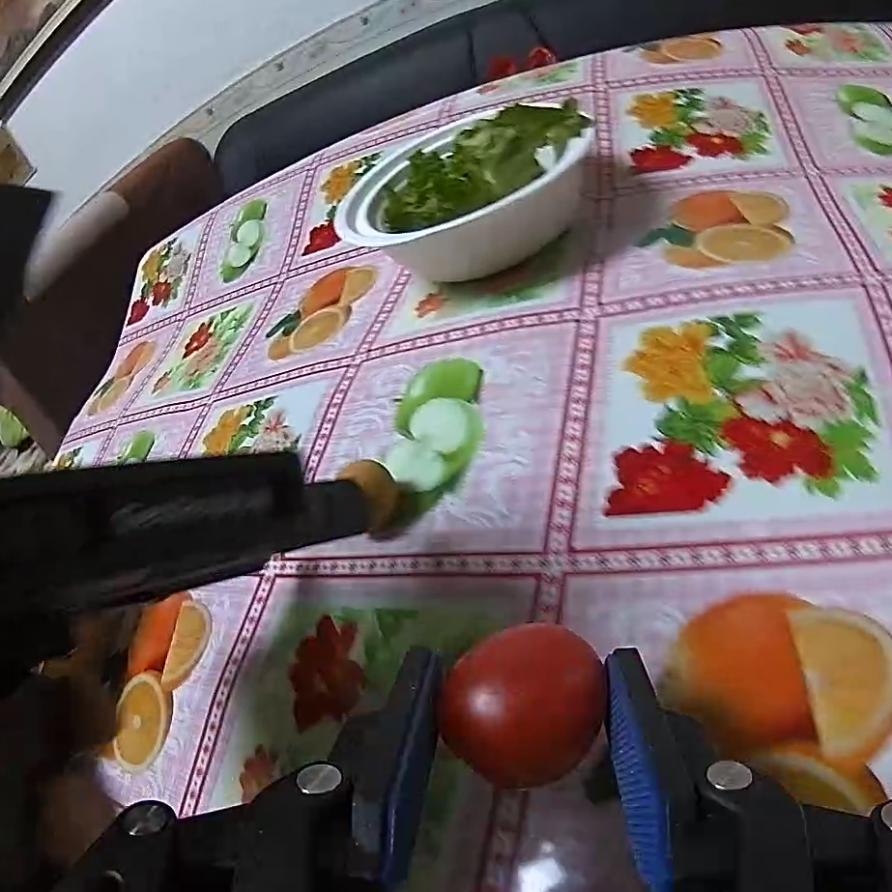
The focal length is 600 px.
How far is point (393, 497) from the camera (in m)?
0.216
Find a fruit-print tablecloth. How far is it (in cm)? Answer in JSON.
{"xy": [792, 524], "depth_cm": 16.1}
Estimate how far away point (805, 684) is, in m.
0.134
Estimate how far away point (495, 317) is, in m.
0.271
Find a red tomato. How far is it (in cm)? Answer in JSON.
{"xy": [523, 702], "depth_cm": 10.6}
